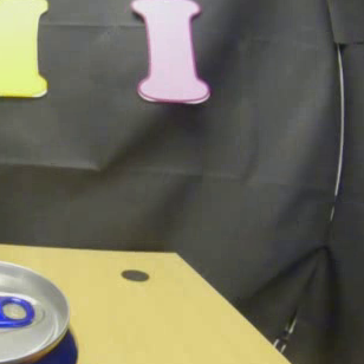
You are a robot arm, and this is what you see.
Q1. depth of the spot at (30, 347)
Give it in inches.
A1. 3.4in from the camera.

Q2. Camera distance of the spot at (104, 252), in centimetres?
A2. I'd estimate 80.3cm.

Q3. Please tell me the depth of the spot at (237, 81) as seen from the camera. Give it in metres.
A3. Estimated at 0.887m.

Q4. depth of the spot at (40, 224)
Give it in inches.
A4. Close to 32.2in.

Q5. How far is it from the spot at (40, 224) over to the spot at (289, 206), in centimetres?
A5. I'd say 64.0cm.

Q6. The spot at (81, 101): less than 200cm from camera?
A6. Yes

